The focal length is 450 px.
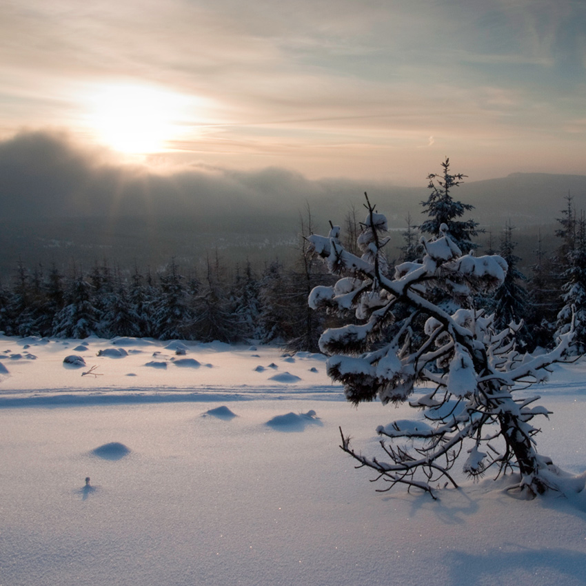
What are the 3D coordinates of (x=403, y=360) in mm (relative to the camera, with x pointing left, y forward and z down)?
(-922, 3760, 566)

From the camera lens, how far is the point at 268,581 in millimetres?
2729

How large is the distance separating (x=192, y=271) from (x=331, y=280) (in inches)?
1748

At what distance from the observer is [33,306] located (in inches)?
1633

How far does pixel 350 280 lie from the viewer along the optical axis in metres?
3.54

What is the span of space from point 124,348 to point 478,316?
1473 cm

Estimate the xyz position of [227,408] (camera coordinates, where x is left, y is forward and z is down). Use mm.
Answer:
(993, 6809, 1742)

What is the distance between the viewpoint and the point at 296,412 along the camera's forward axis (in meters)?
7.33

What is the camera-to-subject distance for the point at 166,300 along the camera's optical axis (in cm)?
3800

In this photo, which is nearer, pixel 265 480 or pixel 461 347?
pixel 461 347

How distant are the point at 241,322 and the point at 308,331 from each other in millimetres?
13295

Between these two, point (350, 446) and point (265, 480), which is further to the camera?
point (350, 446)

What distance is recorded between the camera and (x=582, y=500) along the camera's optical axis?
11.3 feet

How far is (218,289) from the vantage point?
3478cm

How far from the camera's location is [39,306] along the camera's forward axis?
41125 millimetres

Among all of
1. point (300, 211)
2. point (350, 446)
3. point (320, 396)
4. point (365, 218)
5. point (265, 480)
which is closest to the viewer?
point (365, 218)

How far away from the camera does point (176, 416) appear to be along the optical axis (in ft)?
22.2

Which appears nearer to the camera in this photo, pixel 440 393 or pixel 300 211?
pixel 440 393

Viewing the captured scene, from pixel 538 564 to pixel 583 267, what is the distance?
82.9 ft

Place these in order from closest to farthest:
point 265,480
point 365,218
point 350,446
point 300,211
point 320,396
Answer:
point 365,218, point 265,480, point 350,446, point 320,396, point 300,211

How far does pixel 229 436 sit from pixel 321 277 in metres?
18.7

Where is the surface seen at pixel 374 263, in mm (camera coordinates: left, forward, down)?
(-603, 3328, -216)

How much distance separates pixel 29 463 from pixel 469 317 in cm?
450
